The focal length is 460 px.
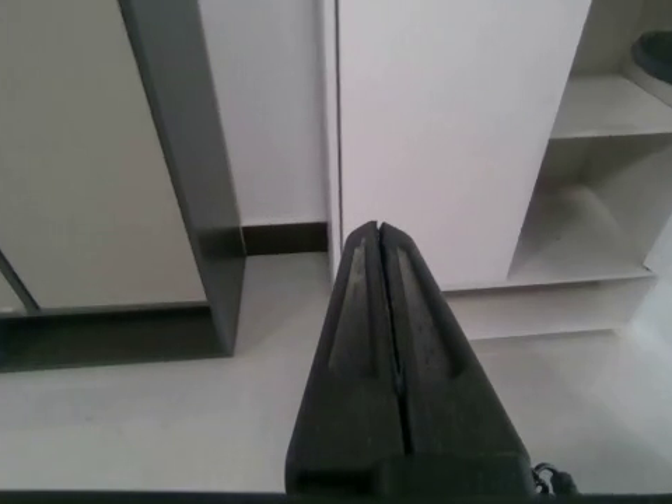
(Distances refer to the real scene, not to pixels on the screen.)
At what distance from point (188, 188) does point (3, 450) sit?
501 mm

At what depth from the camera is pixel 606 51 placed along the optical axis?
2.429ft

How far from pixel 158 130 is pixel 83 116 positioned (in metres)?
0.080

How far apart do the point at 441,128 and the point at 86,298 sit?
558 mm

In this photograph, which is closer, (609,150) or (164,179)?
(164,179)

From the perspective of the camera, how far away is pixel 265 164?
0.873m

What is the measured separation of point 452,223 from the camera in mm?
622

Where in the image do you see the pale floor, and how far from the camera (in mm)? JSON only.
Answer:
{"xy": [105, 419], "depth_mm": 722}

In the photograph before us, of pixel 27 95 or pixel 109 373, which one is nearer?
pixel 27 95

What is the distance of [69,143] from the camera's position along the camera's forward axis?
1.725 feet

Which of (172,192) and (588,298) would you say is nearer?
(172,192)

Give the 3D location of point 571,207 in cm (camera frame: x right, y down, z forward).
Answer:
(42.7, -7.9, 81.9)

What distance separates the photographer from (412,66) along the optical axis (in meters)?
0.485

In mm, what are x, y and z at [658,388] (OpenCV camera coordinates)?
(525, 222, 725)

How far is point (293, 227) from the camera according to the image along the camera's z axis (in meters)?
0.968

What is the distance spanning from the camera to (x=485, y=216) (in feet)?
2.027

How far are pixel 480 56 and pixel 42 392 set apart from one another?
0.829 meters

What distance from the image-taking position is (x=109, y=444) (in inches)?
27.15
